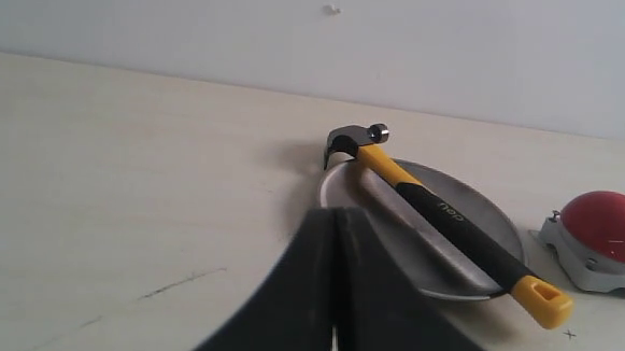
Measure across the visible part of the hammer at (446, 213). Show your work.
Physical span ≈ 28.0 cm
Edges: (333, 131), (572, 304)
Apparent span = √((572 − 333)² + (304 − 131)²) = 295 px
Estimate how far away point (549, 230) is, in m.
0.534
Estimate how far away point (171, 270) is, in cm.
38.8
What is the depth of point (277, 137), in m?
0.596
